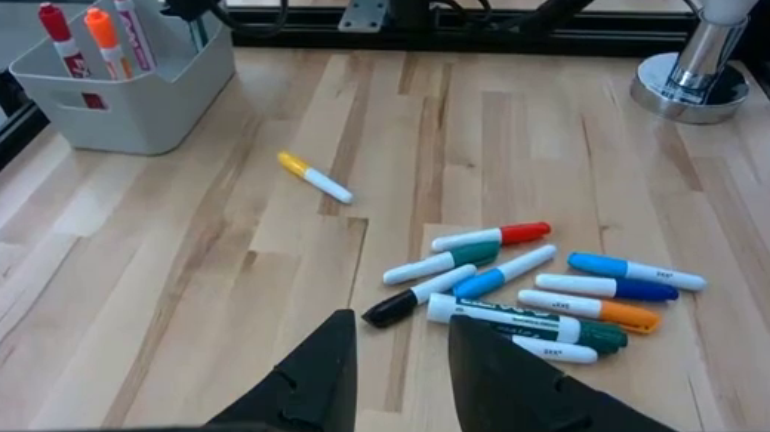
**Robot self-check: advance 40 cm in gripper direction; still short of the orange-capped white marker @ (634, 318)? True or false?**
false

**I'm aiming for the orange-capped white marker @ (634, 318): left or right from here?**
right

